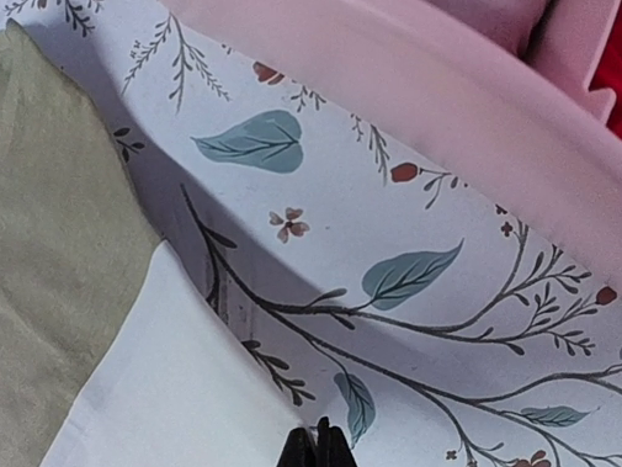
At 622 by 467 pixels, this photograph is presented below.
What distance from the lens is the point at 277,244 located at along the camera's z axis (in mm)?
126

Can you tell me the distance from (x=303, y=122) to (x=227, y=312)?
0.063 metres

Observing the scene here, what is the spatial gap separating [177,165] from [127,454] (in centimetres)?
10.4

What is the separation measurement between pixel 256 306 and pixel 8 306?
9.8 centimetres

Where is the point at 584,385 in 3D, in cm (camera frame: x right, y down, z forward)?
(9.7, 5.4, 12.1)

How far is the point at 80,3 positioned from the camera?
12.7 cm

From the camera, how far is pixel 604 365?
12.1cm

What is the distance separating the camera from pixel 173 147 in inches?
4.97

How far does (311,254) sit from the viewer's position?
0.125m

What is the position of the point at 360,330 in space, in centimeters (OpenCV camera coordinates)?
(1.5, 3.0, 12.5)

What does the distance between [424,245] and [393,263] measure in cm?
1.1

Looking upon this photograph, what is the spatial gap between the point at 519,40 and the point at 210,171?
94 mm

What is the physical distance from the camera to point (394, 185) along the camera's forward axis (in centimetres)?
12.3

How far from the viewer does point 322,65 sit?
83mm

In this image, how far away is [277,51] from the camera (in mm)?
93

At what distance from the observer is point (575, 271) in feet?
0.396

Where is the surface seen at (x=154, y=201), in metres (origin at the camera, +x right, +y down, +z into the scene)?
(-0.050, -0.010, 0.127)

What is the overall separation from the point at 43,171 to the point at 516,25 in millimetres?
151
